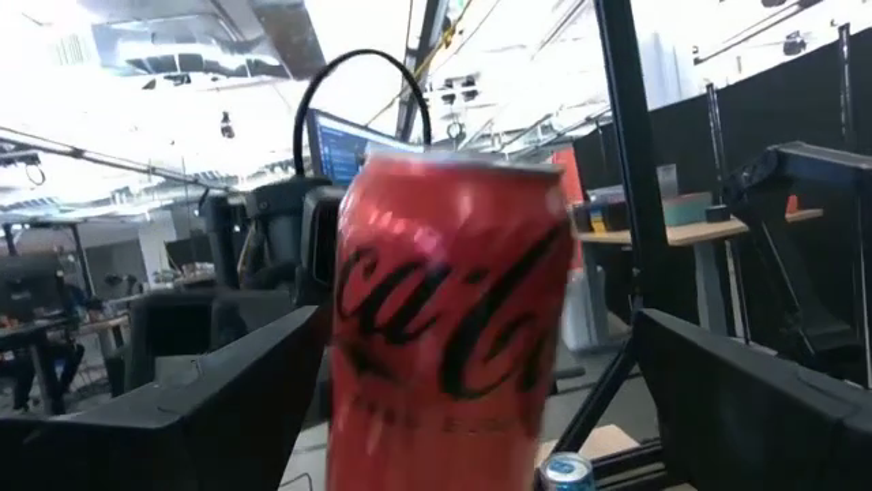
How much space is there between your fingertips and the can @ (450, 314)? 1.9cm.
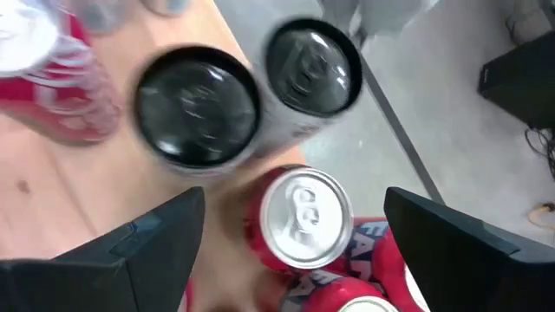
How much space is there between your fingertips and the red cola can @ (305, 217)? 5.0cm.
